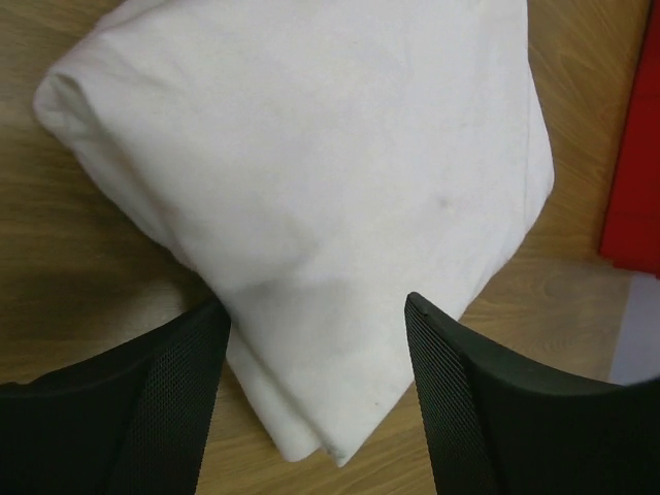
**Question:** Need to know the nearer one: the spot at pixel <226, 171> or the spot at pixel <490, 316>.
**Answer:** The spot at pixel <226, 171>.

**Question:** How far back from the lens is the spot at pixel <427, 237>?
**Answer:** About 21.7 cm.

**Question:** Does the spot at pixel <199, 32> or the spot at pixel <640, 64> sit farther from the camera?
**Answer:** The spot at pixel <640, 64>.

**Question:** Estimate how far from the lens the spot at pixel <187, 453> is.
**Answer:** About 10.8 cm.

**Question:** How far away from the viewer does the spot at pixel <249, 141> sit?
**Answer:** About 14.1 cm.

**Question:** Please estimate how far the spot at pixel <226, 171> lies from the spot at pixel <490, 316>.
**Answer:** About 29.5 cm.

